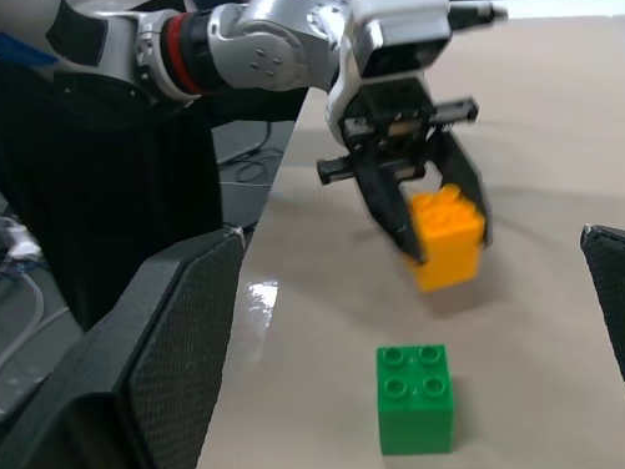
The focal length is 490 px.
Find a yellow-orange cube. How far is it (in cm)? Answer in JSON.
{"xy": [449, 223], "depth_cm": 25.0}
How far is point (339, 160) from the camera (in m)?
0.301
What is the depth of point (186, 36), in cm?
32.3
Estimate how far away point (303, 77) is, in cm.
32.1
